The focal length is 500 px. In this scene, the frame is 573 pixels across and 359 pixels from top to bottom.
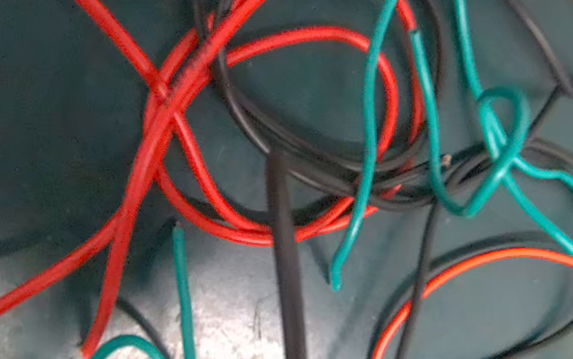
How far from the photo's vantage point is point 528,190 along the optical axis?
0.581 feet

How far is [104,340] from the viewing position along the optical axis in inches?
5.11

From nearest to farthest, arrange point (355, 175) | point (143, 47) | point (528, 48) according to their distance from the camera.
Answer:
point (143, 47), point (355, 175), point (528, 48)

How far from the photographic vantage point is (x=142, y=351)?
0.134 m

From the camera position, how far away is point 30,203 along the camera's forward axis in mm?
119

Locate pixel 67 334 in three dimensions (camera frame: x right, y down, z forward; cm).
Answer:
(-5.6, 3.7, 12.6)

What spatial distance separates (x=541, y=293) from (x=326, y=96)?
115mm

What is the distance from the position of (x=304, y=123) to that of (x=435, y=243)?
61mm

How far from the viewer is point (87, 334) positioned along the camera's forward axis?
0.128 metres

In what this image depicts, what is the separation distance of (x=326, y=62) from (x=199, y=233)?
57 millimetres

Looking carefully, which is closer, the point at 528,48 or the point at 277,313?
the point at 277,313

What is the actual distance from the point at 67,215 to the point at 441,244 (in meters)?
0.115

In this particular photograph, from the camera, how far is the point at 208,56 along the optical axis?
0.107 meters

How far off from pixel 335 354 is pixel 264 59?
8.8 centimetres

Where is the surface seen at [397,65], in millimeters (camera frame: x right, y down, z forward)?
(33, -31, 150)

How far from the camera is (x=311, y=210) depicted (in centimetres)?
14.6

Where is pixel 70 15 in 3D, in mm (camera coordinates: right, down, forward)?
(-49, -35, 117)

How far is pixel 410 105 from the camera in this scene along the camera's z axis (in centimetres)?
15.3

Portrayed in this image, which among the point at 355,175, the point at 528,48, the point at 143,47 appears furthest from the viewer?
the point at 528,48

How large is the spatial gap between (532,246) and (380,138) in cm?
7.8

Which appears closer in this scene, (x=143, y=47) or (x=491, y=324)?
(x=143, y=47)

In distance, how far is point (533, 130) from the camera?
0.563ft

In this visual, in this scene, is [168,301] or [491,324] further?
[491,324]
